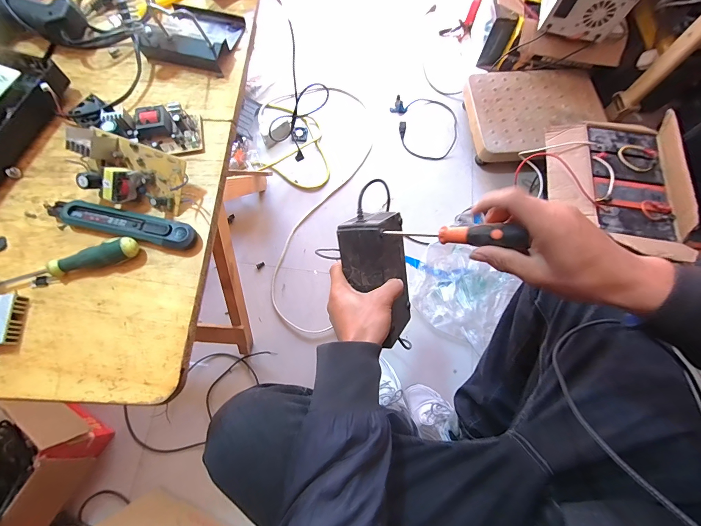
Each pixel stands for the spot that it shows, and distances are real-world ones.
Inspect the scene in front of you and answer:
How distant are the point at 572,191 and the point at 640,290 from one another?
0.618 meters

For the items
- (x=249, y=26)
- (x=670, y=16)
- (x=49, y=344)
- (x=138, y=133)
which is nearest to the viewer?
(x=49, y=344)

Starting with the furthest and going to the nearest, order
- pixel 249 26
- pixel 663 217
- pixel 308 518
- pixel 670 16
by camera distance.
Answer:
pixel 670 16
pixel 663 217
pixel 249 26
pixel 308 518

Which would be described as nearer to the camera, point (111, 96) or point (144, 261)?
point (144, 261)

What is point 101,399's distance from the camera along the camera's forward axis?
0.297m

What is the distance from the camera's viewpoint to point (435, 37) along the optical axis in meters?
1.179

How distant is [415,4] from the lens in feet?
4.172

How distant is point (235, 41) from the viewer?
17.11 inches

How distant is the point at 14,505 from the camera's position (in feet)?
1.797

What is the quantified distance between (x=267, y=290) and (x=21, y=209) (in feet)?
1.860

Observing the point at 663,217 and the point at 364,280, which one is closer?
the point at 364,280

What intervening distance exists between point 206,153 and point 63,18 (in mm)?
245

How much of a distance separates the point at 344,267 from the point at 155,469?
0.741 meters

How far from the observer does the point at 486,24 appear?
1069 mm

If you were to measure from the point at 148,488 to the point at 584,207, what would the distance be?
123.1 centimetres

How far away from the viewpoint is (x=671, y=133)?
2.438 ft

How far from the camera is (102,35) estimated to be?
429mm

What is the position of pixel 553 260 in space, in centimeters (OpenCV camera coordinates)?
(18.4, -0.2, 28.6)

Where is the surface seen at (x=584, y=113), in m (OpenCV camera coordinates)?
(0.723, -0.460, 0.977)

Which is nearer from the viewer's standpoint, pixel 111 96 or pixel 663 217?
pixel 111 96

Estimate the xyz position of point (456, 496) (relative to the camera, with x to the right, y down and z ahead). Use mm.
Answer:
(120, 266, 360)

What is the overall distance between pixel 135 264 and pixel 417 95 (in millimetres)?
1060

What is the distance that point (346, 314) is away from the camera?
391mm
